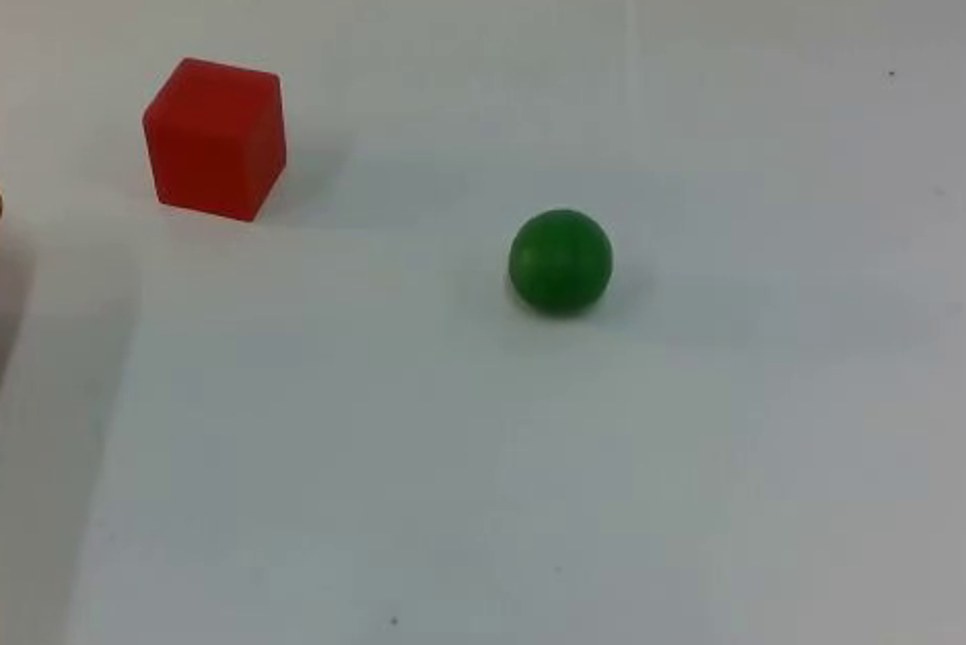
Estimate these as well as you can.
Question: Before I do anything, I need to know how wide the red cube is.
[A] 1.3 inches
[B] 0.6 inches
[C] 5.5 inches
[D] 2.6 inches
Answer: D

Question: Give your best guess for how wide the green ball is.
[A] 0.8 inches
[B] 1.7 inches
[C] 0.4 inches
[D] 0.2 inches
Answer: B

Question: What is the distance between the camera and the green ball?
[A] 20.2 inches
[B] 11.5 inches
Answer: A

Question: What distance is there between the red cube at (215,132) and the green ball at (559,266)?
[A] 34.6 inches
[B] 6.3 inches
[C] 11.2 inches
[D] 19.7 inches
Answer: B

